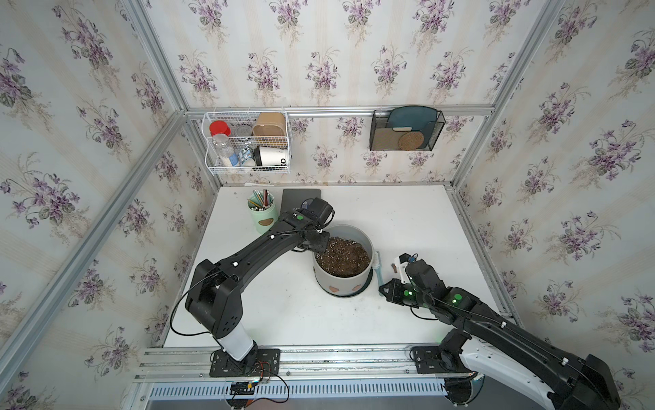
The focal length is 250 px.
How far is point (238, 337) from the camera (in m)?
0.573
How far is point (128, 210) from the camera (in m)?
0.724
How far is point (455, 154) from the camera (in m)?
1.157
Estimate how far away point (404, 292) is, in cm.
69.0
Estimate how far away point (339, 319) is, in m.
0.832
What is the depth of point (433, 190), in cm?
121.8
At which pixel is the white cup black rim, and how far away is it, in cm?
(263, 156), 94.9 cm
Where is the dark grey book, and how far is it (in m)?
(291, 197), 1.135 m
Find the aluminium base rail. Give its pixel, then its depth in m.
(304, 373), 0.737 m
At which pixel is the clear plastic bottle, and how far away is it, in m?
(222, 144), 0.859 m
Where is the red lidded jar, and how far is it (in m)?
(218, 126), 0.938 m
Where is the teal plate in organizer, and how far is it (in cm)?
(416, 118), 93.8 cm
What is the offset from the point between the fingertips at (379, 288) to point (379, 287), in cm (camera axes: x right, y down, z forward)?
0.0, -0.5, -0.6
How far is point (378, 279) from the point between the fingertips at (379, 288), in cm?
3.4
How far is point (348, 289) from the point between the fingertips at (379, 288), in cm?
10.0
